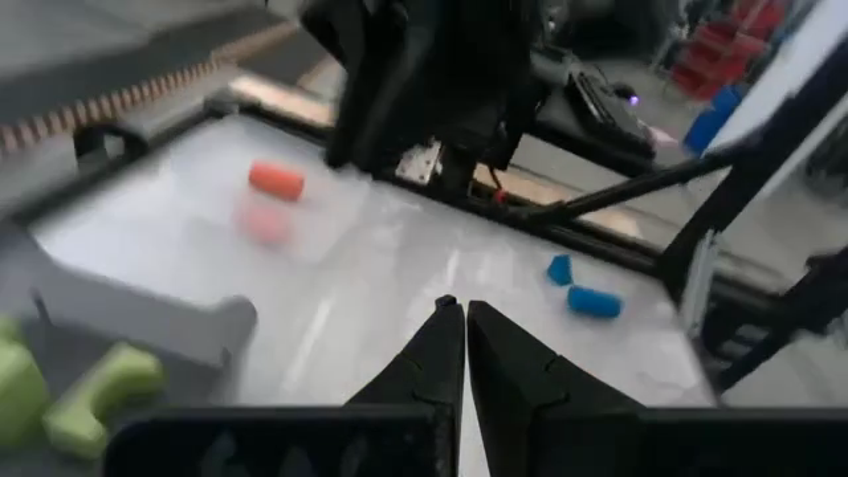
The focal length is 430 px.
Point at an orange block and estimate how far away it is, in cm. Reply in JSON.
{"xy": [276, 182], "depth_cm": 51.0}
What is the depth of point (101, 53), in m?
2.27
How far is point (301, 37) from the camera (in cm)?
338.1
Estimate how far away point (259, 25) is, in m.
3.27
